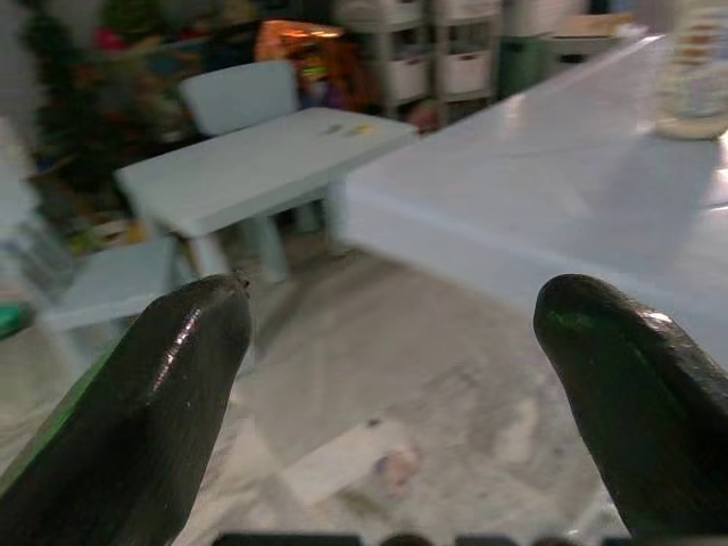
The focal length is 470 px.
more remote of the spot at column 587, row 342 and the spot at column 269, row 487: The spot at column 269, row 487.
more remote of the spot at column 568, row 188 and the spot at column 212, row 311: The spot at column 568, row 188.
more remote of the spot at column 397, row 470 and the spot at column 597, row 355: The spot at column 397, row 470.
